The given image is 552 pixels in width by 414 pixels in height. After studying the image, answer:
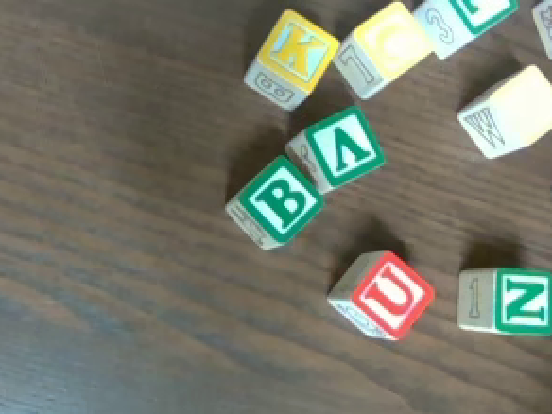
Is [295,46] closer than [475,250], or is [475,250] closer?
[295,46]

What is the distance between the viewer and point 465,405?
32.3 cm

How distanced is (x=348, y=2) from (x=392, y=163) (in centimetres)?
8.7

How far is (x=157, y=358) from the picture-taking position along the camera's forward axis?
0.29 metres

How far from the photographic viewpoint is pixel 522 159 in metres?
0.35

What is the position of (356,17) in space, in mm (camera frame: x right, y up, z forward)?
(39, 98, 338)

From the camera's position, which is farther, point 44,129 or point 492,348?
point 492,348

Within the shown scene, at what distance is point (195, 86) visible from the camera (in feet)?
1.02

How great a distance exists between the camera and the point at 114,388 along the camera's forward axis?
27.8 centimetres

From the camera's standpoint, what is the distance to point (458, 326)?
1.076ft

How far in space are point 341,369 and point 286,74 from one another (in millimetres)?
144

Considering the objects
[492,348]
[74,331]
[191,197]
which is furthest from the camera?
[492,348]

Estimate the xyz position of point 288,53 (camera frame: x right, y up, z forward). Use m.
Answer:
(0.004, 0.070, 0.292)

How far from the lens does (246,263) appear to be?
0.996 ft

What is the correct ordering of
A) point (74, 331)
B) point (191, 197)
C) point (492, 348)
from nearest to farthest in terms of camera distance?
1. point (74, 331)
2. point (191, 197)
3. point (492, 348)

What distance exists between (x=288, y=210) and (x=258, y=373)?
0.268 feet

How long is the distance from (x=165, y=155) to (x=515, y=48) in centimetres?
19.7

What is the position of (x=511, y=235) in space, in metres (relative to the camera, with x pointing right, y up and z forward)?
(0.119, -0.015, 0.343)

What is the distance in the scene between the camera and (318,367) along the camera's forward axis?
12.04 inches

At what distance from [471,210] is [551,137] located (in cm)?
6.1

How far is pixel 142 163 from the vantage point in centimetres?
29.7

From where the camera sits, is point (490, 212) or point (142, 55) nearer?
point (142, 55)

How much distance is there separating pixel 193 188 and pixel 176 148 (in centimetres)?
2.1
